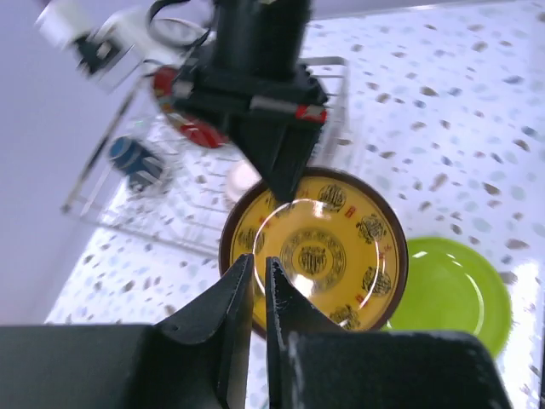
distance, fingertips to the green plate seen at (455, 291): 0.31 m.
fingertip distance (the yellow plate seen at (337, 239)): 0.14 m.
